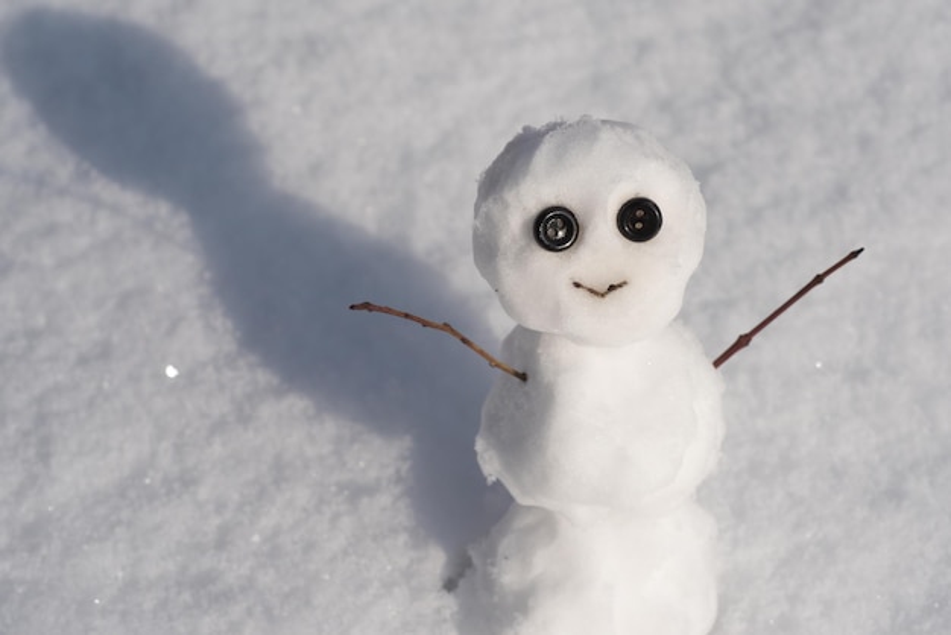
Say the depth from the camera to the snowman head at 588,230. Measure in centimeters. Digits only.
47.9

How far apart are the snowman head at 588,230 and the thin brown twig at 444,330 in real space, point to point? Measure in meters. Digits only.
0.075

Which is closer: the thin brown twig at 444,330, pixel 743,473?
thin brown twig at 444,330

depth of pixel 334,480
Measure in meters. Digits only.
0.648

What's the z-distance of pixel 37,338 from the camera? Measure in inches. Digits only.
26.6

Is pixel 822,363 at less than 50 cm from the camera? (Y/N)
N

